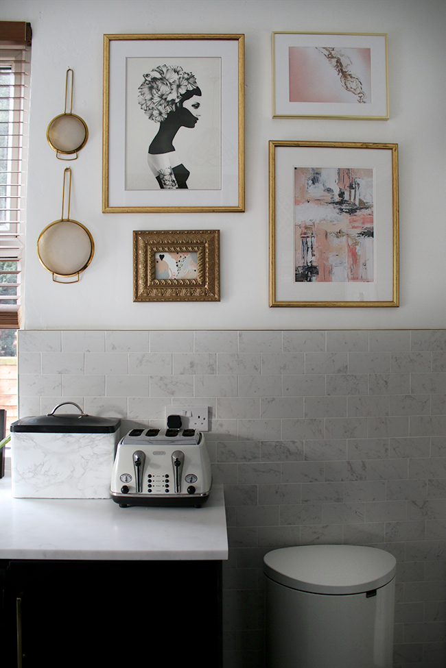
Q1. What's the minimum gripper opening that fits around the toaster located at [161, 468]? No need to be exact.
A1. 0.3m.

Q2. Give me the width of the hanging strainer located at [66, 244], please. No need to be exact.
A2. 0.2m.

Q3. Which of the toaster lever located at [178, 468] and the bin lid located at [331, 568] is the physically bigger object?
A3. The bin lid.

